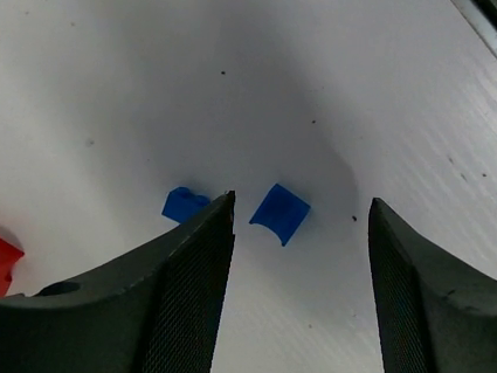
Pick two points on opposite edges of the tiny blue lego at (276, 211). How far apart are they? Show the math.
True size: about 1.6 cm
Opposite edges: (262, 202), (297, 226)
Size in the image = sqrt((297 - 262)^2 + (226 - 202)^2) = 42 px
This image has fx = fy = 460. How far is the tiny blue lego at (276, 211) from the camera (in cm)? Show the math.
Depth = focal length * true size / size in the image = 460 * 1.6 / 42 = 17.5 cm
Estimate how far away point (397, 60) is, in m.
0.157
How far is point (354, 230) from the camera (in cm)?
17.0
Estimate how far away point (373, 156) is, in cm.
16.4
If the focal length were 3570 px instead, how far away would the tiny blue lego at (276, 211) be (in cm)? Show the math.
Depth = focal length * true size / size in the image = 3570 * 1.6 / 42 = 136.0 cm
